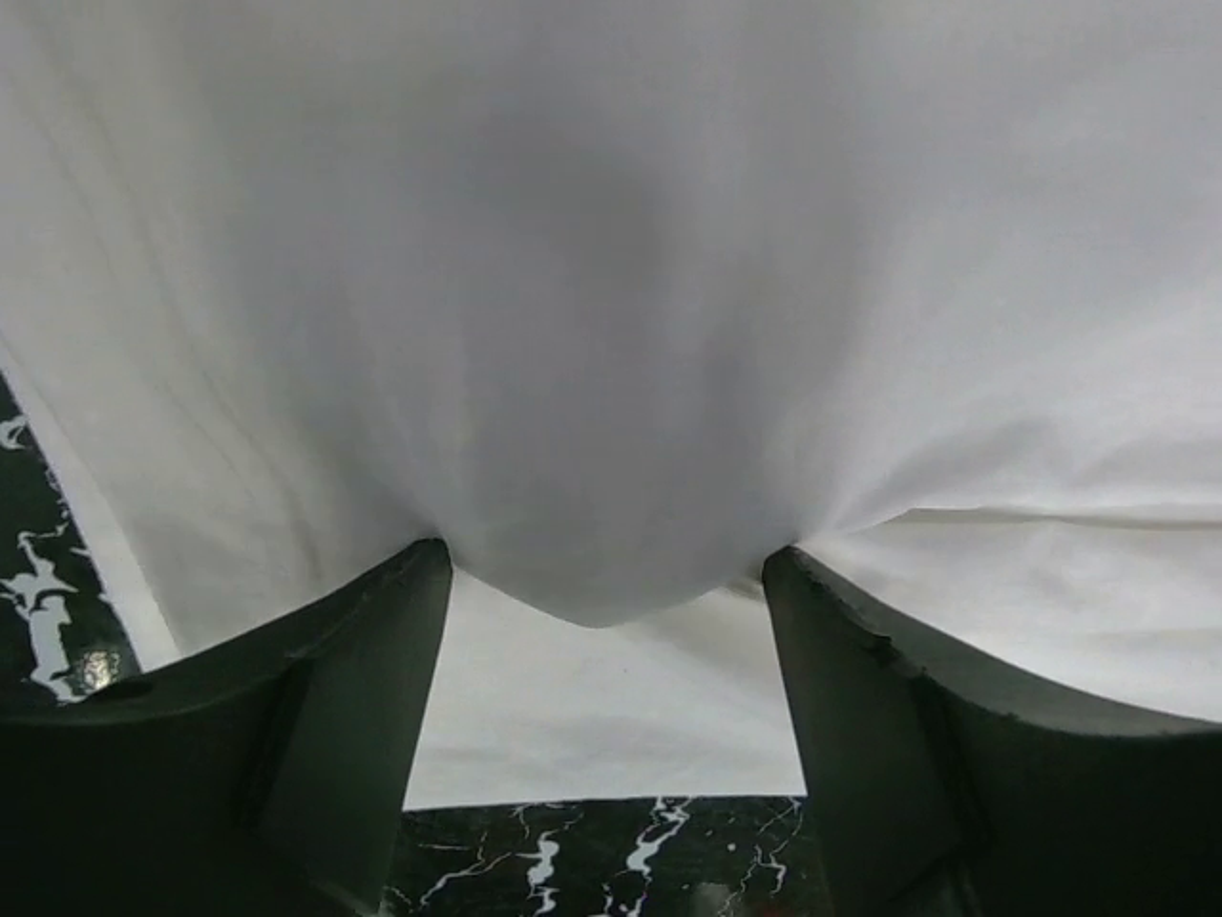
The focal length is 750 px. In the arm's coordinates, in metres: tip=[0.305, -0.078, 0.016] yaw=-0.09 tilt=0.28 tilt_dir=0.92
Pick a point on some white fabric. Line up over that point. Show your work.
White fabric: pixel (625, 297)
Going straight down, the gripper lands at: (603, 555)
Gap right in the image ≈ 0.003 m
Gap up in the image ≈ 0.055 m
Image right, in the arm's axes = (cos(yaw), sin(yaw)) = (cos(-0.09), sin(-0.09)) = (0.996, -0.090)
Image up, in the arm's axes = (-sin(yaw), cos(yaw)) = (0.090, 0.996)
Move = gap right × image right + gap up × image up = 0.003 × (0.996, -0.090) + 0.055 × (0.090, 0.996) = (0.008, 0.055) m
Goal = tip + move = (0.305, -0.078) + (0.008, 0.055) = (0.313, -0.023) m
Distance to move = √(0.008² + 0.055²) = 0.056 m
Lined up to begin with (within 0.02 m)? 0.056 ≥ 0.02, so no
